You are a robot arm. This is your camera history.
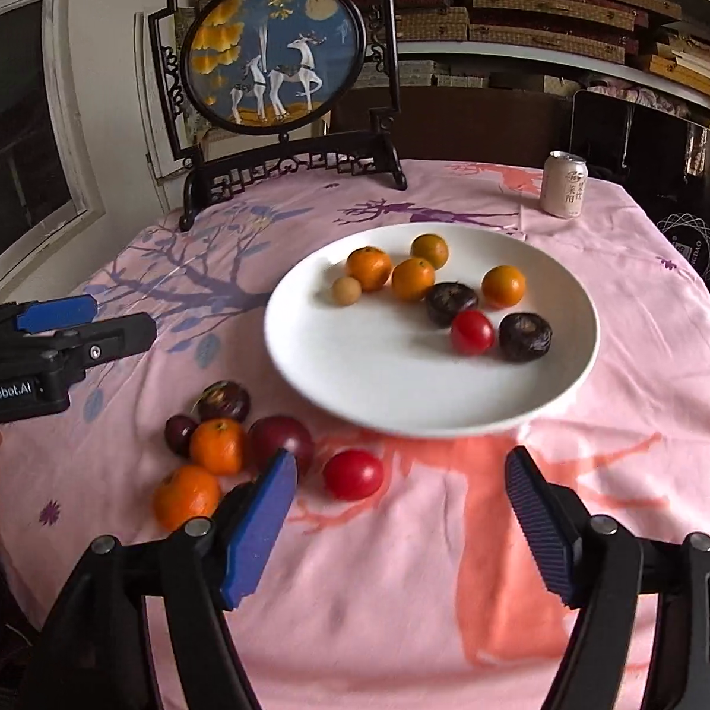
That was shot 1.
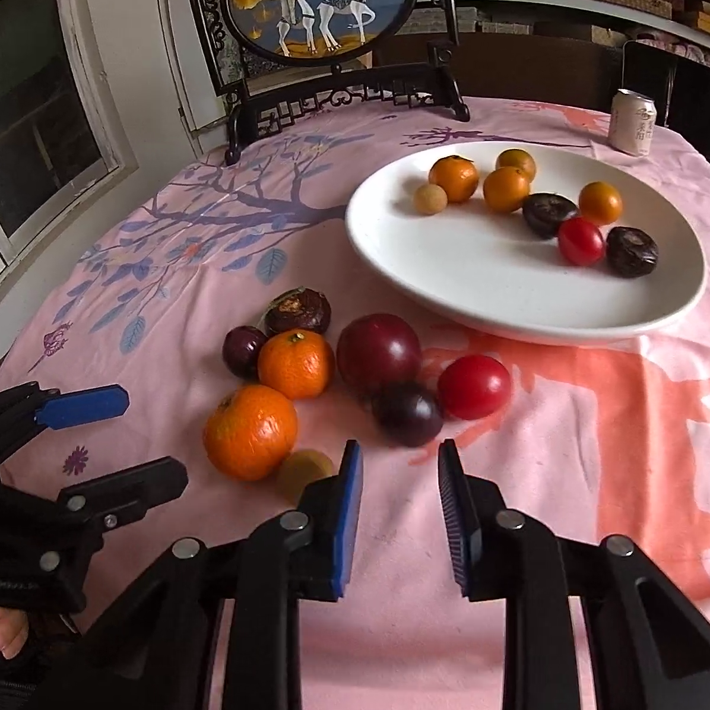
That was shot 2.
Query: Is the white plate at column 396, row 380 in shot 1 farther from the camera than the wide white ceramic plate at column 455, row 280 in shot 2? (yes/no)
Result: Yes
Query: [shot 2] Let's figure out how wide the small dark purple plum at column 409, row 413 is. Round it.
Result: About 3 cm
